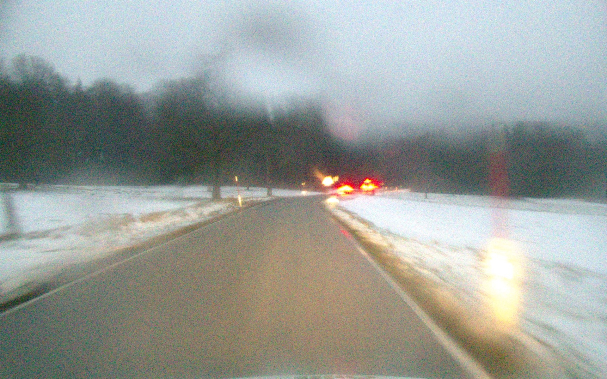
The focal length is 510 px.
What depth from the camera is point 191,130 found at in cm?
4648

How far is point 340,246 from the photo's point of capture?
12819 mm

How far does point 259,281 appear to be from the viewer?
8113mm

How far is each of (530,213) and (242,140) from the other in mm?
39814

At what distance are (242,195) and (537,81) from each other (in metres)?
32.9

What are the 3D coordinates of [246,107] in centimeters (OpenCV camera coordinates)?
(-524, -636, 4300)

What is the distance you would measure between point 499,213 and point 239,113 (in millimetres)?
37752

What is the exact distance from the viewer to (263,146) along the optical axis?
7610 centimetres

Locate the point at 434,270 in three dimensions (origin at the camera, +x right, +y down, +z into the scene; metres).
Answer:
(2.53, 1.61, 10.22)

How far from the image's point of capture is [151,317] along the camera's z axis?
6059mm

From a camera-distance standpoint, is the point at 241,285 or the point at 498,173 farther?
the point at 241,285

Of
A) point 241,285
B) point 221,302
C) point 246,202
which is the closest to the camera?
point 221,302

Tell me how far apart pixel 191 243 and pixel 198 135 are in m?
35.8

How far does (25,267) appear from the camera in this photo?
32.3 ft

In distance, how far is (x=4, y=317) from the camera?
616 cm

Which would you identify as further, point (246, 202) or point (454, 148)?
point (246, 202)

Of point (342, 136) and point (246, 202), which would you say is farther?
point (342, 136)

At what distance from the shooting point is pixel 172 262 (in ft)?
33.3

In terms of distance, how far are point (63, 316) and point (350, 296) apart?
3690 millimetres

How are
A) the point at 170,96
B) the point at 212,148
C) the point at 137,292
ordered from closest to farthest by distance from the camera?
the point at 137,292, the point at 212,148, the point at 170,96

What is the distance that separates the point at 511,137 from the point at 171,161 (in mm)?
38134

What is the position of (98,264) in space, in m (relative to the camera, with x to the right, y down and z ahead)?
(-4.20, 1.49, 10.19)

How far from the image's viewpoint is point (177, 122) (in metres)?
42.3
